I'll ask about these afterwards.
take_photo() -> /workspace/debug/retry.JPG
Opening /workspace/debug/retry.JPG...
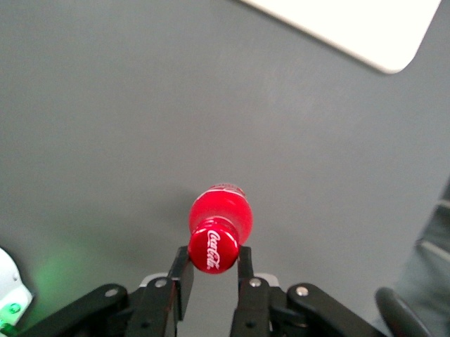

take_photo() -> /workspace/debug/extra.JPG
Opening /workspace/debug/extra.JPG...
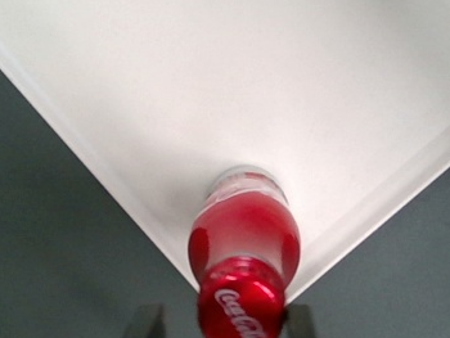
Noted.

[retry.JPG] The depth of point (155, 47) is 0.431 m.
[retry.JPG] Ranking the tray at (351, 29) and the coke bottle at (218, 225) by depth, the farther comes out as the tray.
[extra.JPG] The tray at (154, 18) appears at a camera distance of 0.306 m.
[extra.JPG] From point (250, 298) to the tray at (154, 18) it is 0.212 m.
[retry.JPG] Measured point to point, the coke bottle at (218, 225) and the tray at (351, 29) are 0.452 m apart.
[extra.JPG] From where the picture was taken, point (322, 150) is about 0.318 m away.
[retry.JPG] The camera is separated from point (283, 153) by 0.466 m.
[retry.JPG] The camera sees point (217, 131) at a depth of 0.454 m.
